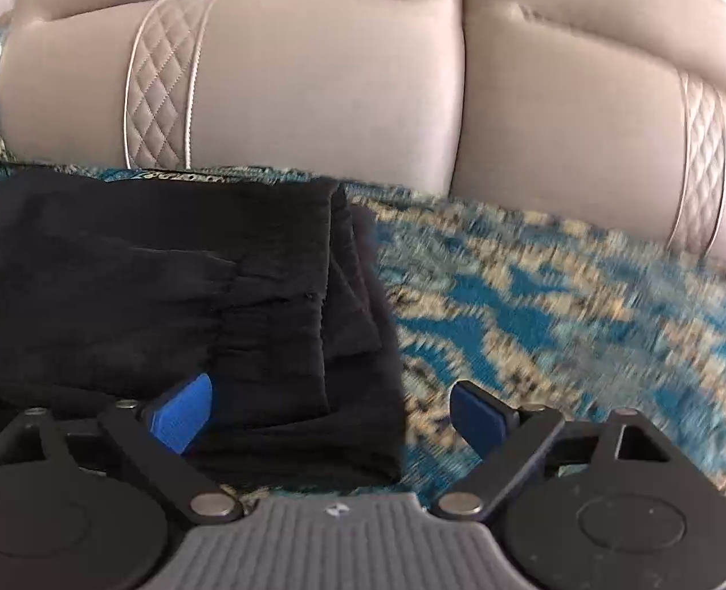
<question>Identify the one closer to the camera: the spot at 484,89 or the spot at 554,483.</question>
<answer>The spot at 554,483.</answer>
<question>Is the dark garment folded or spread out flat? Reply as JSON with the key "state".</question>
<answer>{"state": "folded"}</answer>
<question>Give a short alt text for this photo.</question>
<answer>Gripper facing dark clothing on patterned fabric</answer>
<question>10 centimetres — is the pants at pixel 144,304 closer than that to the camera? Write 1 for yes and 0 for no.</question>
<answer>0</answer>
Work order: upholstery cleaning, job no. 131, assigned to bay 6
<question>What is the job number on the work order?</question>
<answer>The job number is 131.</answer>
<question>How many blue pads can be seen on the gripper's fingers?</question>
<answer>There are two blue pads, one on each finger.</answer>
